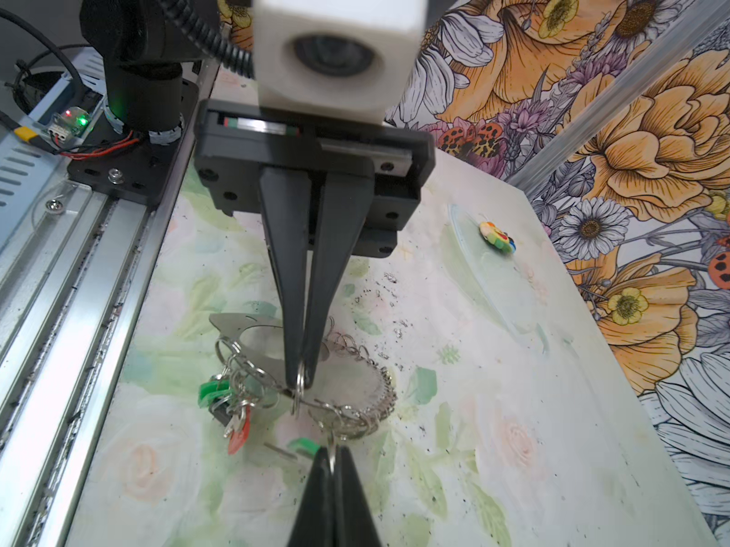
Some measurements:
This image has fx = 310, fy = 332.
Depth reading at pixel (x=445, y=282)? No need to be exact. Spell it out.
Four hundred thirty-four millimetres
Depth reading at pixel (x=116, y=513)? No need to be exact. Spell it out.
One hundred fifty-two millimetres
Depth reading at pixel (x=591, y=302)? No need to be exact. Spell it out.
Six hundred sixty-nine millimetres
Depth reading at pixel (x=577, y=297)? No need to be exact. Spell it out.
Six hundred thirty-two millimetres
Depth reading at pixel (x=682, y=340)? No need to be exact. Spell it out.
Five hundred forty-six millimetres
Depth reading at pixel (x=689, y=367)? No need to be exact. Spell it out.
Five hundred thirty-two millimetres
